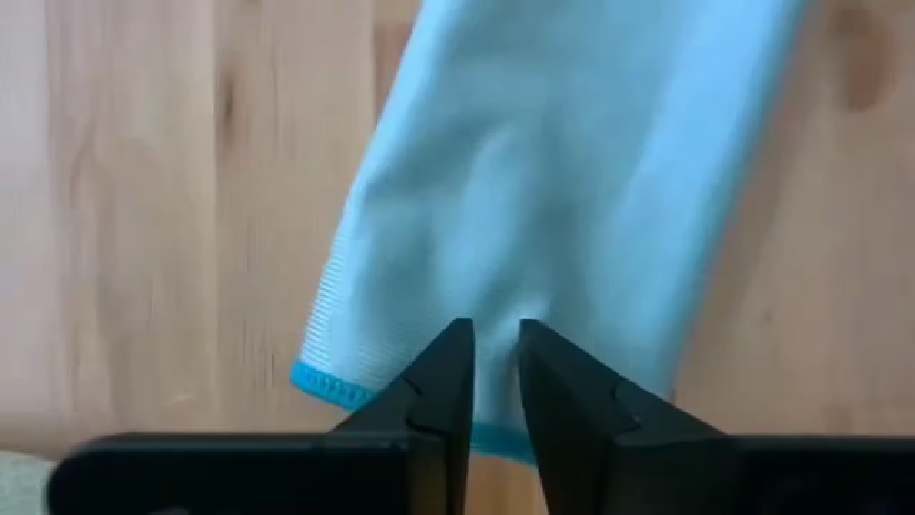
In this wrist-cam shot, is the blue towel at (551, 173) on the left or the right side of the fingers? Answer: Right
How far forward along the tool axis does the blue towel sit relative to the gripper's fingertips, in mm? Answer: 27 mm
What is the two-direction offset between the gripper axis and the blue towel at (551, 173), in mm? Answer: 14 mm to the right, then 35 mm up
